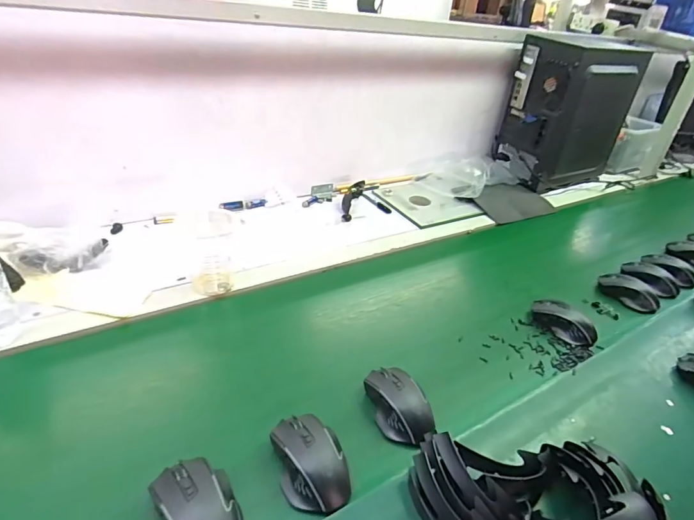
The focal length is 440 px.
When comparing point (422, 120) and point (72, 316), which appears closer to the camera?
point (72, 316)

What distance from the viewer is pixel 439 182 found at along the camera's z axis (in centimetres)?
121.5

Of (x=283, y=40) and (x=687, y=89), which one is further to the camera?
(x=687, y=89)

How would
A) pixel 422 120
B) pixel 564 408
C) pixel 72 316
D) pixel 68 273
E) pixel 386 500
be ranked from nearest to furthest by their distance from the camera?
pixel 386 500
pixel 564 408
pixel 72 316
pixel 68 273
pixel 422 120

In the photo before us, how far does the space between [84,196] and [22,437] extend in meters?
0.414

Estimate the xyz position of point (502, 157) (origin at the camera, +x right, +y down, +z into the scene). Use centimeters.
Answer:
(47.1, -31.2, 131.2)

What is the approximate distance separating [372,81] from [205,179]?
17.54 inches

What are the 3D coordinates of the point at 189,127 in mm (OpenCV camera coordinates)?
(-297, -252, 873)

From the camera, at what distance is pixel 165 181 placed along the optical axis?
2.989 feet

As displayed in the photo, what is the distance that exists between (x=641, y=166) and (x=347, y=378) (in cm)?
137.2

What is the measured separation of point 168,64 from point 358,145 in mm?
472

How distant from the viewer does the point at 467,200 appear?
1.137 meters

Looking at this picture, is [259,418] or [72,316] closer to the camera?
[72,316]

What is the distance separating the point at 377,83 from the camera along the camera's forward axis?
3.460 feet

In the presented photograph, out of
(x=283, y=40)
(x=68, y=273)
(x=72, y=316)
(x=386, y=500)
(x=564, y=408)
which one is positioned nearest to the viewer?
(x=386, y=500)

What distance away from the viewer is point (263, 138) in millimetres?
963

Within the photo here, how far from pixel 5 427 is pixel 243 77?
68.4 cm

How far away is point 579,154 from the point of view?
4.040 feet

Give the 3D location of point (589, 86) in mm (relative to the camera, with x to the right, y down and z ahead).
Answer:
(620, -445, 1087)

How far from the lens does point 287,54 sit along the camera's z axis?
0.894 m

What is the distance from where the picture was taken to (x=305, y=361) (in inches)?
31.75

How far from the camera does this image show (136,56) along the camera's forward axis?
30.40 inches

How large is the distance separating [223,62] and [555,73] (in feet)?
2.630
